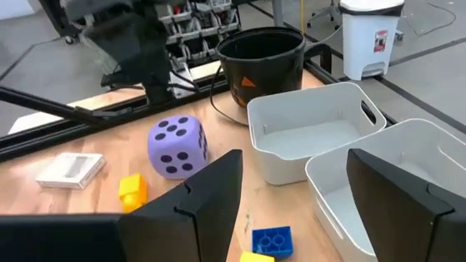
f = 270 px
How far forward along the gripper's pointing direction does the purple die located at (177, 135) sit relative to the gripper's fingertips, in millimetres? 281 millimetres from the fingertips.
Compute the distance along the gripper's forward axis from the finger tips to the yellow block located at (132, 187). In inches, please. About 9.6 inches, forward only.
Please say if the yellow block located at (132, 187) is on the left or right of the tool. From what I can see, left.
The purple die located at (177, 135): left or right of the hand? Confirmed: left.
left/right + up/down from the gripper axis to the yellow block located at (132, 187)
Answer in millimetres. Move the gripper 216 millimetres to the left and 190 millimetres down.
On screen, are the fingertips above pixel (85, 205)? Yes.
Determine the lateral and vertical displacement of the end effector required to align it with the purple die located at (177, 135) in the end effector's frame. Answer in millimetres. The sideways and vertical offset from the gripper's axis to the purple die located at (177, 135) is 151 millimetres to the left and 122 millimetres down.
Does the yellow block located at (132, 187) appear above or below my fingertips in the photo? The yellow block located at (132, 187) appears below the fingertips in the photo.
